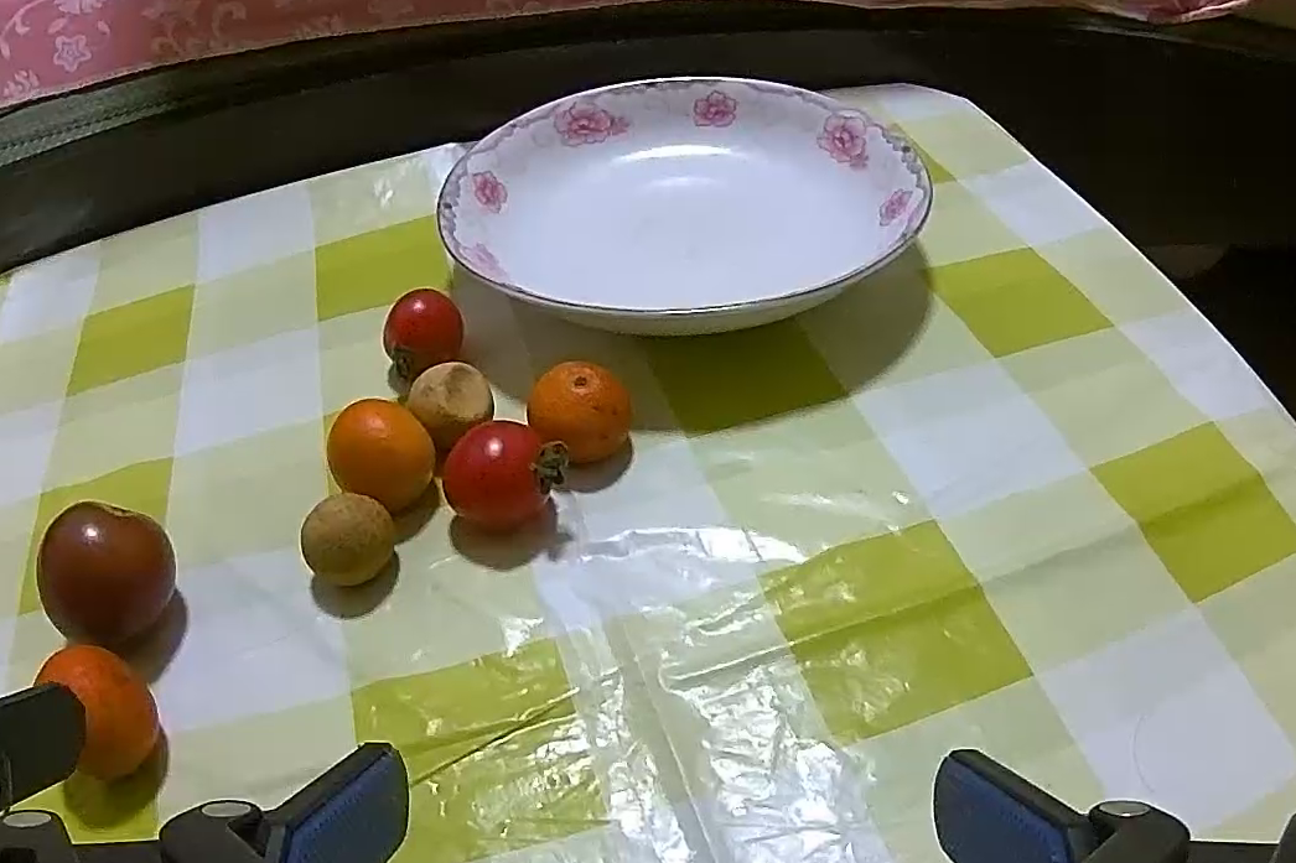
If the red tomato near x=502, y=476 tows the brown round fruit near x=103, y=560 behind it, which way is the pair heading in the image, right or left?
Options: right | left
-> right
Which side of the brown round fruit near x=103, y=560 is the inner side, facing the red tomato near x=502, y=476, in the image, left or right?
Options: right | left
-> right
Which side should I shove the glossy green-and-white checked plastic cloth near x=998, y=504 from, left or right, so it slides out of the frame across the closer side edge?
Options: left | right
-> left
